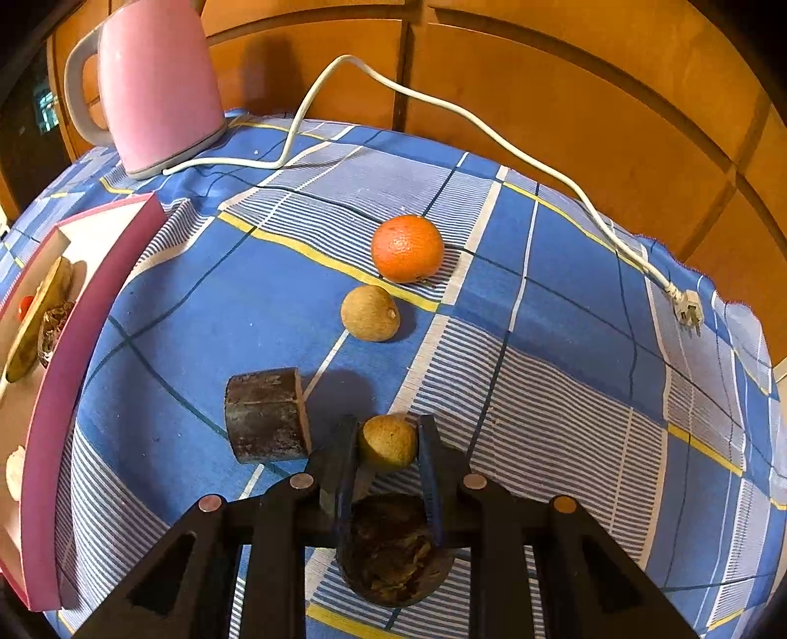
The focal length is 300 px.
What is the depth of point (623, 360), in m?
0.151
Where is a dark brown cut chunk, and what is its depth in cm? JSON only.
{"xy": [266, 416], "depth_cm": 9.1}
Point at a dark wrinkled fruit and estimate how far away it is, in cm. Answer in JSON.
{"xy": [394, 556], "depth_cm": 8.1}
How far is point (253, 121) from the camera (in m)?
0.279
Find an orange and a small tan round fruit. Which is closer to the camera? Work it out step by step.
Orange: at (407, 248), depth ≈ 14.2 cm
Small tan round fruit: at (387, 440), depth ≈ 10.6 cm
Compare the depths: 10.6 < 14.2
Closer: small tan round fruit
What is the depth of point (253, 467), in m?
0.111
